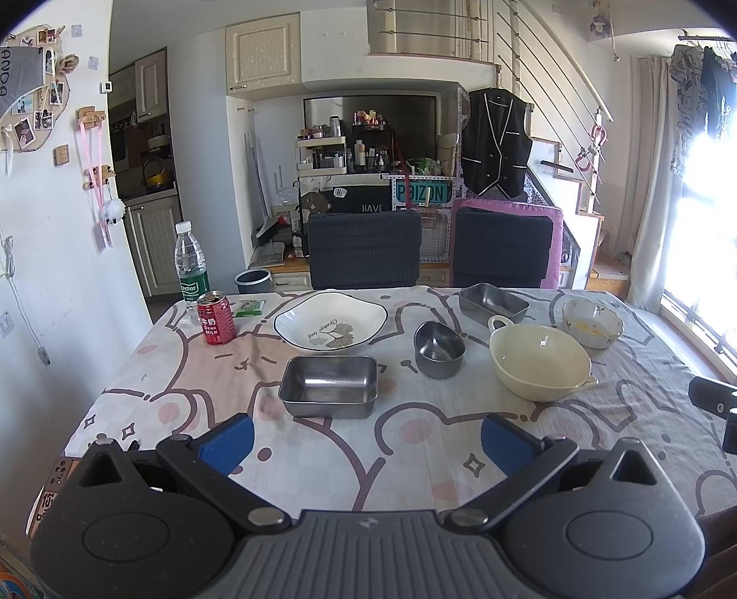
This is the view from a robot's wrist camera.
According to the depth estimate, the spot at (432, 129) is 219.6 cm from the camera.
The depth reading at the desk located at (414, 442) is 43.7 cm.
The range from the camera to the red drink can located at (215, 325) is 61.4 cm.
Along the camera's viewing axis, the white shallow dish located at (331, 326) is 68.8 cm out.
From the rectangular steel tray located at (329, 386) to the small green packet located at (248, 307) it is 34.1 cm.
